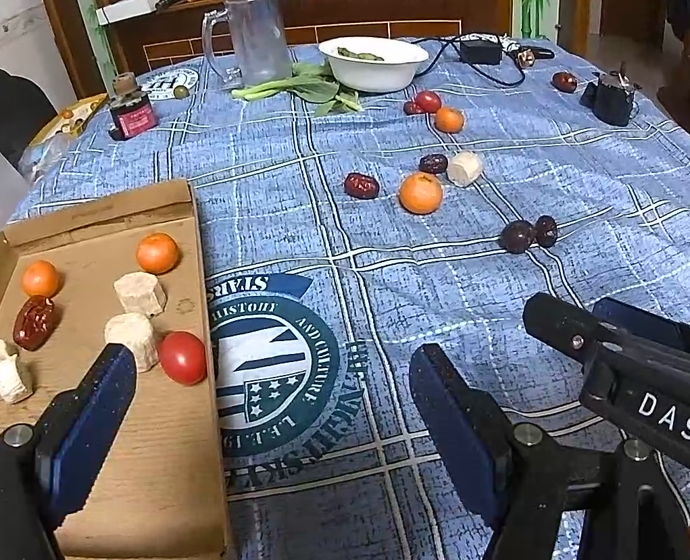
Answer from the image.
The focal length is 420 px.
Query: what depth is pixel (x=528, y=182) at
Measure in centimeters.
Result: 37.4cm
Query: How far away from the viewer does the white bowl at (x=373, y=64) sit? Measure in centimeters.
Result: 46.9cm
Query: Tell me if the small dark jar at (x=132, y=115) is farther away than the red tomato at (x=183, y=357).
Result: yes
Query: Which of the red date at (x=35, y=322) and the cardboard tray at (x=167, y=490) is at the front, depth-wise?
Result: the cardboard tray
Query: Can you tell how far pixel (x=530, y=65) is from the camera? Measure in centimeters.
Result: 60.1cm
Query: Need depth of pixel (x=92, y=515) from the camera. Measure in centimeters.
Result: 17.1cm
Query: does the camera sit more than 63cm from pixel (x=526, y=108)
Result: no
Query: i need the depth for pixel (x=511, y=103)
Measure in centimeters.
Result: 49.6cm
